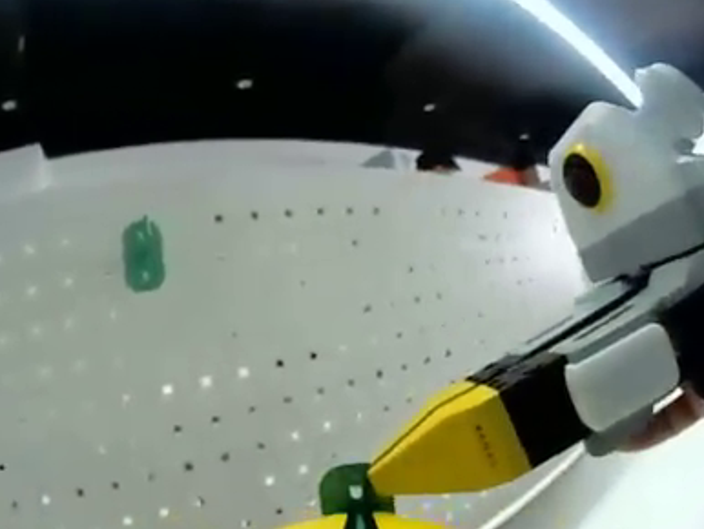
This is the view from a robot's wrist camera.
The distance from the camera to the small green plastic hook @ (349, 497) is 10.6 cm.
From the viewpoint, the point at (409, 95) is farther than the white perforated mounting plate @ (256, 362) by approximately 268.3 cm.
From where the picture was taken, the point at (210, 261) is about 24.1 cm away.
Looking through the camera, the point at (186, 469) is about 20.3 cm away.
